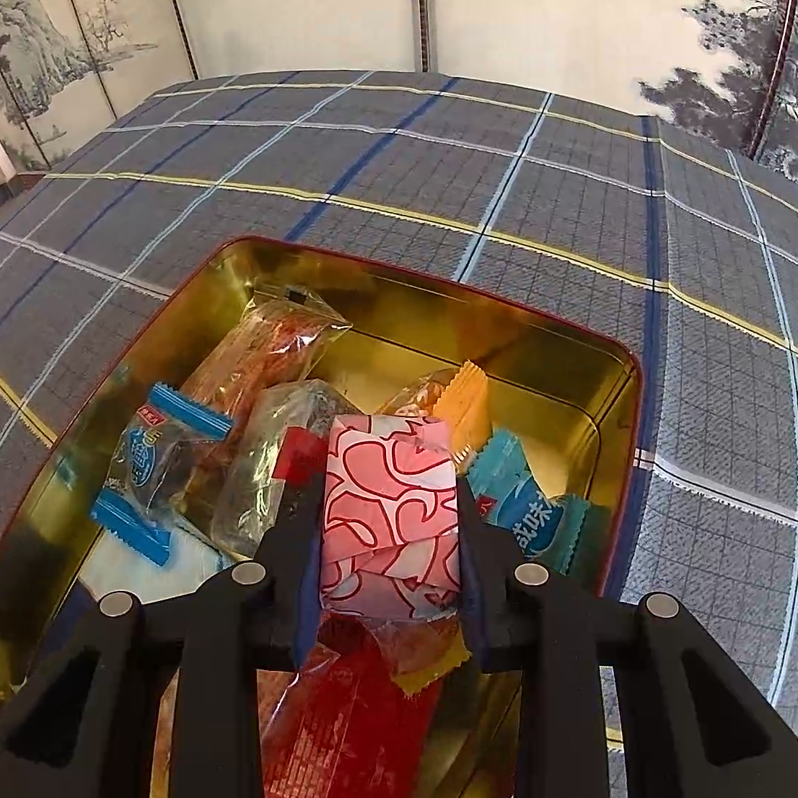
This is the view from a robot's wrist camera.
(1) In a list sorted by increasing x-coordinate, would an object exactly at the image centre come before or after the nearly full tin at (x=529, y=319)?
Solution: Before.
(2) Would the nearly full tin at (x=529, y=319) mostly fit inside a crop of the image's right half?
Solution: Yes.
